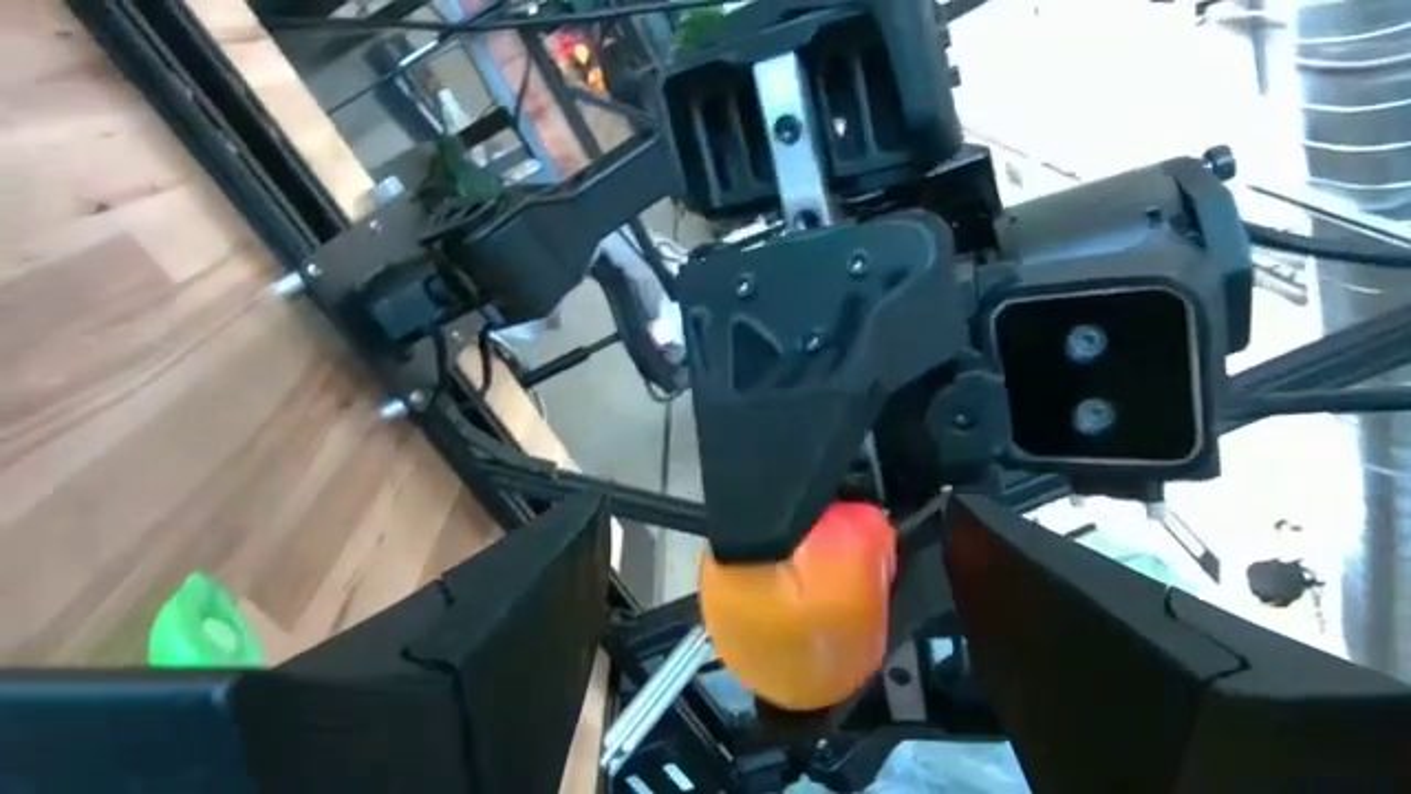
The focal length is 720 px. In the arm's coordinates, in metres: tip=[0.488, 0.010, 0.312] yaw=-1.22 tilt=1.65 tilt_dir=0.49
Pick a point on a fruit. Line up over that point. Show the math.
Fruit: pixel (805, 601)
Where the gripper would land: (775, 526)
Error right in the image ≈ 0.008 m
Error up in the image ≈ -0.010 m
Image right, in the arm's axes = (cos(yaw), sin(yaw)) = (cos(-1.22), sin(-1.22)) = (0.344, -0.939)
Image up, in the arm's axes = (-sin(yaw), cos(yaw)) = (0.939, 0.344)
Move = error right * image right + error up * image up = 0.008 * (0.344, -0.939) + (-0.010) * (0.939, 0.344) = (-0.007, -0.011) m
New position = tip + move = (0.488, 0.010) + (-0.007, -0.011) = (0.481, -0.001) m
Distance to move = sqrt((-0.007)^2 + (-0.011)^2) = 0.013 m
Already lined up (within 0.02 m)? 0.013 < 0.02, so yes
